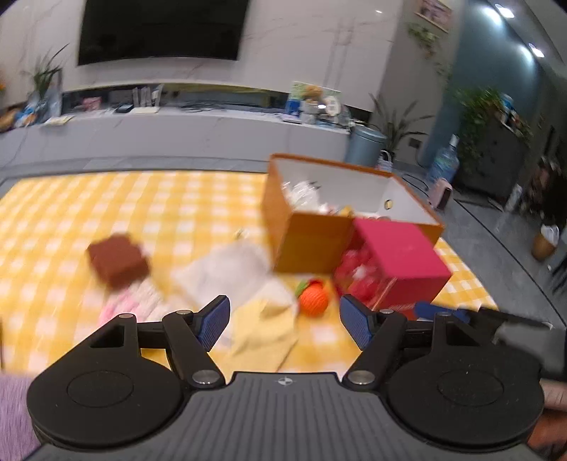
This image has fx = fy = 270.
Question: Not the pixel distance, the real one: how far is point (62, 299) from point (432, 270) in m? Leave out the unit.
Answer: 0.48

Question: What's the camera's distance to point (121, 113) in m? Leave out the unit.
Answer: 1.35

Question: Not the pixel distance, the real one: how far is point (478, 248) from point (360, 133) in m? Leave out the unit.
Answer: 1.12

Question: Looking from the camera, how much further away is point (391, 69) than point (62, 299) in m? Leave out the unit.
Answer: 1.44

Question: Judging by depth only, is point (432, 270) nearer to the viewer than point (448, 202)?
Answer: yes

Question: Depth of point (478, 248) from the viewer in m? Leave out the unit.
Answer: 1.45

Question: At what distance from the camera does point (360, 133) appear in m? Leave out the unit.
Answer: 1.62

